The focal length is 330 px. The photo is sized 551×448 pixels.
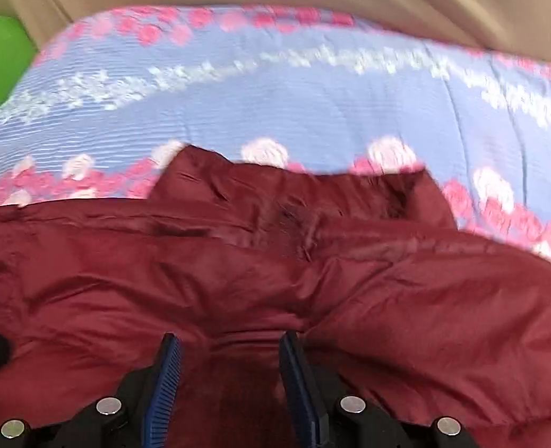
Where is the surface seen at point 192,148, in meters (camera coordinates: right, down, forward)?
(-0.060, -0.057, 0.239)

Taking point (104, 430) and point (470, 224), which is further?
point (470, 224)

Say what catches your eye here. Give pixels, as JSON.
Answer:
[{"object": "red jacket", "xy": [308, 203]}]

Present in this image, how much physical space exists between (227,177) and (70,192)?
0.603 ft

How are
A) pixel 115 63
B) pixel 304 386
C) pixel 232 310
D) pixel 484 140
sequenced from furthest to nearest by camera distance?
pixel 115 63, pixel 484 140, pixel 232 310, pixel 304 386

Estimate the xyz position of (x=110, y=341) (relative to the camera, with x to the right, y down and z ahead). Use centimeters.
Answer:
(-7.9, 5.6, 13.8)

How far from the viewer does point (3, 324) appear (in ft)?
0.48

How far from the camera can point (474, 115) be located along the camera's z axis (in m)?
0.26

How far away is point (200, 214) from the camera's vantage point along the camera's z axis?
184 millimetres

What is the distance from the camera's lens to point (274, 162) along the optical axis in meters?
0.27

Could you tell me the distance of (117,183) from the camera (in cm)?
28.4

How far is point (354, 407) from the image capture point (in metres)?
0.07

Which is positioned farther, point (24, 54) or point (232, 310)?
point (24, 54)

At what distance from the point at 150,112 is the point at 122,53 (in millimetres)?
150

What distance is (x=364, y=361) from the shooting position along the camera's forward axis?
12.0 cm

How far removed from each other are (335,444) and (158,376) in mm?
53

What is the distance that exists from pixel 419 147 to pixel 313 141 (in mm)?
89

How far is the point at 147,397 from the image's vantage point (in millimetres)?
73
